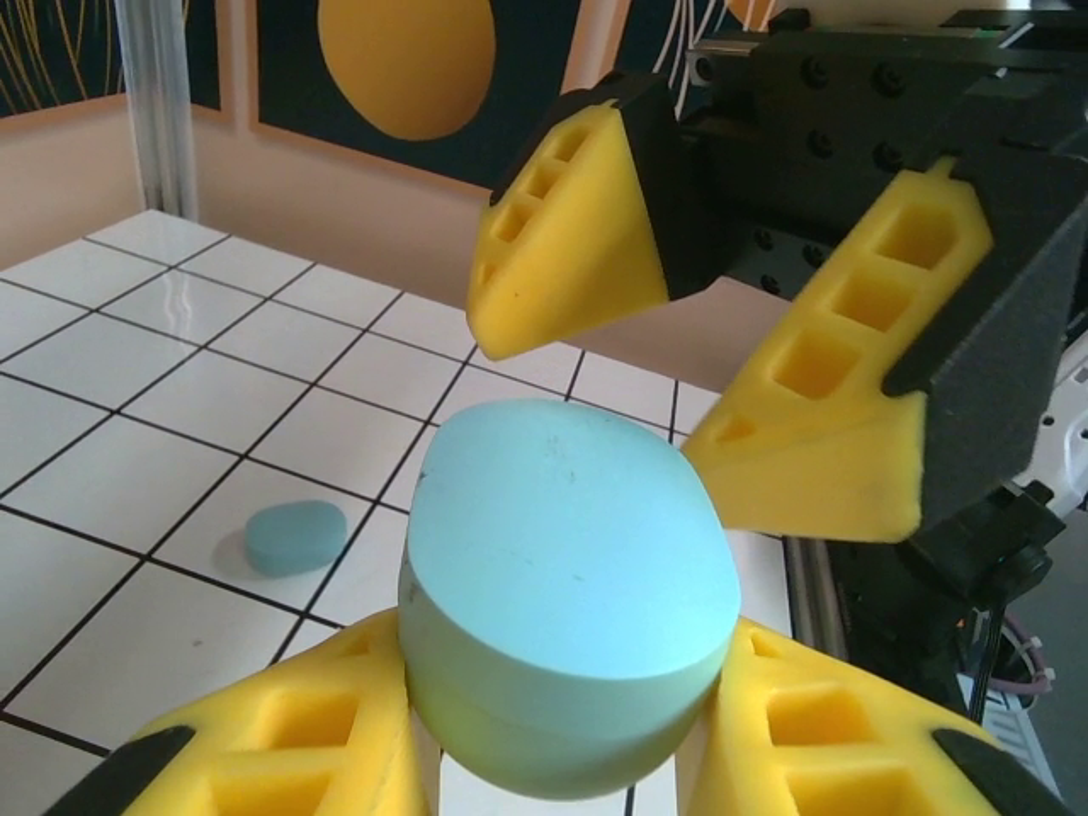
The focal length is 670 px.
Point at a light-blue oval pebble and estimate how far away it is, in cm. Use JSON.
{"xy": [296, 536], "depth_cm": 40.2}
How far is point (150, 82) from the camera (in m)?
0.681
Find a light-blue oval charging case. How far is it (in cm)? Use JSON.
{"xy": [572, 590], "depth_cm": 6.8}
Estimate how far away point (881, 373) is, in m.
0.093
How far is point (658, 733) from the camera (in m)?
0.068
